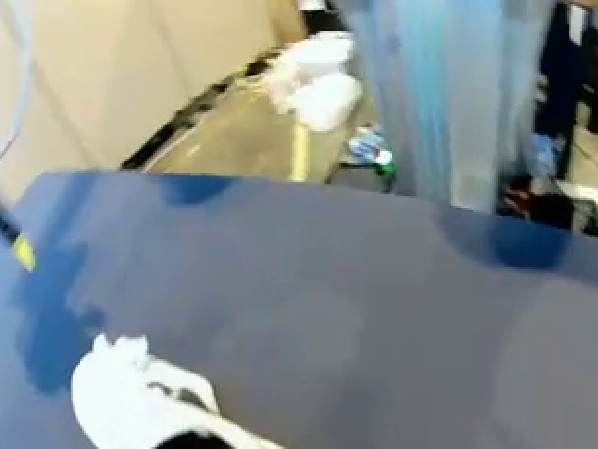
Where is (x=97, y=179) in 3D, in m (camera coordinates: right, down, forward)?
(-0.403, -0.105, 0.755)

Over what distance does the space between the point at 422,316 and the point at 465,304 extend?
0.042 metres

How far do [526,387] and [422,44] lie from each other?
0.515m

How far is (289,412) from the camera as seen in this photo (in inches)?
12.72

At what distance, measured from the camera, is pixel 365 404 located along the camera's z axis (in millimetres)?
308

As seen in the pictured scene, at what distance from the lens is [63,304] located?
0.527 metres

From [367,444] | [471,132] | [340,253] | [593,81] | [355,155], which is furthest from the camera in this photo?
[593,81]

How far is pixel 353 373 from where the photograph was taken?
1.089 feet

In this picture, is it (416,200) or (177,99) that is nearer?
(416,200)

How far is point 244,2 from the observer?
2.693 metres

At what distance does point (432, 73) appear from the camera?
61.3cm

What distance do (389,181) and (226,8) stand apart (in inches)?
84.64

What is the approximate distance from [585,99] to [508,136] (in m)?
1.416

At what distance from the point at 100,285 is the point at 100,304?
0.038m

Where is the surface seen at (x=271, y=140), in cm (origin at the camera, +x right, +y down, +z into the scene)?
(-15.4, -44.5, 216.3)

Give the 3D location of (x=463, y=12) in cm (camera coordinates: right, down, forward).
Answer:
(21.9, -32.8, 52.8)

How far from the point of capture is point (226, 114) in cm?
256.4

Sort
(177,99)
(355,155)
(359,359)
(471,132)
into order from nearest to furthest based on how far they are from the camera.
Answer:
(359,359) < (471,132) < (355,155) < (177,99)

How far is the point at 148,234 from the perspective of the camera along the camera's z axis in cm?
56.3

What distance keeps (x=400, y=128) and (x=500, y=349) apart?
1.797ft

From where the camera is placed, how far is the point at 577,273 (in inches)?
13.07

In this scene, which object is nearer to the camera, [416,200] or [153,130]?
[416,200]

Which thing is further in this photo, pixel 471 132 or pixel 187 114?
pixel 187 114
